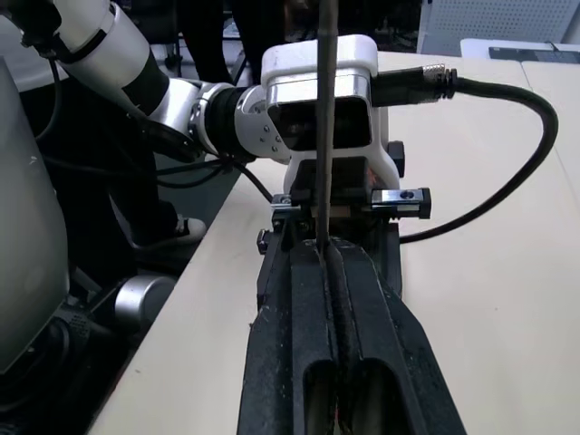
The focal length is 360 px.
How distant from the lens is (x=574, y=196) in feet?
1.31

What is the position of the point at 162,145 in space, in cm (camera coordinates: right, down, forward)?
(-11.5, -7.0, 33.7)

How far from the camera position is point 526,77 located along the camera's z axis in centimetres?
60.0

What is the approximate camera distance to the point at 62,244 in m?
0.28

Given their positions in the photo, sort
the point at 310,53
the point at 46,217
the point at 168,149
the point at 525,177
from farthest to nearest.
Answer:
the point at 168,149, the point at 46,217, the point at 525,177, the point at 310,53

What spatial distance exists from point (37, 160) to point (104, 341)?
22.4cm

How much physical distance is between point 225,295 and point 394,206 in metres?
0.21

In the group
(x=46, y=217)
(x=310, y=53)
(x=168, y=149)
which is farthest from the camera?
(x=168, y=149)

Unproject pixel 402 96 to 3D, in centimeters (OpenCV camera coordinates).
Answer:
(4.6, -4.8, 13.8)

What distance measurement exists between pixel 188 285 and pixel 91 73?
197 millimetres

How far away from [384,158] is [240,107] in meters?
0.16

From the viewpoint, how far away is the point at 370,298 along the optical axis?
0.222ft

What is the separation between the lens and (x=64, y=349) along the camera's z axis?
34.4cm

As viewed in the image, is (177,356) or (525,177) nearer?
(525,177)

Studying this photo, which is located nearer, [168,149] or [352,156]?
[352,156]

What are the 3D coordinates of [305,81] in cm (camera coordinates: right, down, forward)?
(0.8, -5.3, 13.7)

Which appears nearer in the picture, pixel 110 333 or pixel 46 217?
pixel 46 217

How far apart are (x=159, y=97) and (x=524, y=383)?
379mm

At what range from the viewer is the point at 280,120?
0.483 feet

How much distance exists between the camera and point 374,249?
16.5cm

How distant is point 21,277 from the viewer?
0.817 ft

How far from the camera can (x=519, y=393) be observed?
260 mm

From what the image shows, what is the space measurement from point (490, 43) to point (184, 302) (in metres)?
1.20
